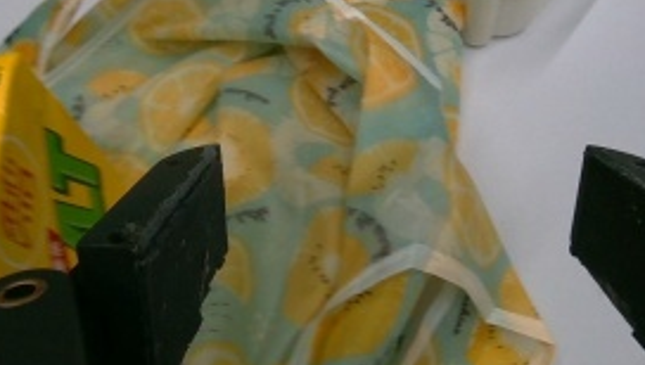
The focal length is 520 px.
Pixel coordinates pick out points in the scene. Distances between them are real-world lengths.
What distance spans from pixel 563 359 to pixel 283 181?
0.12 metres

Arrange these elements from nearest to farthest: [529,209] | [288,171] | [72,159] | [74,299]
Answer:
[74,299] < [72,159] < [288,171] < [529,209]

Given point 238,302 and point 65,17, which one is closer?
point 238,302

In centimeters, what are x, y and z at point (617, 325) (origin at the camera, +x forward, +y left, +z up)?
(19.1, -11.2, -5.4)

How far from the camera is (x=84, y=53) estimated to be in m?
0.26

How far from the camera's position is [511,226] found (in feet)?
0.70

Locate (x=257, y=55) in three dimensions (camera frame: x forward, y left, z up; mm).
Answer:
(243, 31, 61)

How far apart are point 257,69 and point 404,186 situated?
0.09 metres

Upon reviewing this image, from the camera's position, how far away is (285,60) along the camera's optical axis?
23.0 cm

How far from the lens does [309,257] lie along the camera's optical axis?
17.4cm

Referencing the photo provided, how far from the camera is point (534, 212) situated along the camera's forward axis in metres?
0.22

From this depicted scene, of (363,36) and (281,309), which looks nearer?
(281,309)

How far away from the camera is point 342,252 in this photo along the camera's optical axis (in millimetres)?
167

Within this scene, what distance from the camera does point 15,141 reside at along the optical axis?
136 mm

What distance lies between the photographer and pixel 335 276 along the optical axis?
163mm

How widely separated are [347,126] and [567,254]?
4.10 inches

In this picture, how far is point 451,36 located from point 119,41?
0.552ft

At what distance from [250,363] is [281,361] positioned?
0.41 inches

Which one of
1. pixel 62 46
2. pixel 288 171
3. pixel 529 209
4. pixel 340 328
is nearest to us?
pixel 340 328

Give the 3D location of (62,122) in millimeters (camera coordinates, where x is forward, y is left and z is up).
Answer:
(163, 80, 19)

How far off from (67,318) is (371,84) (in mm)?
145

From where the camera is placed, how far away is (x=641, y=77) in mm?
243
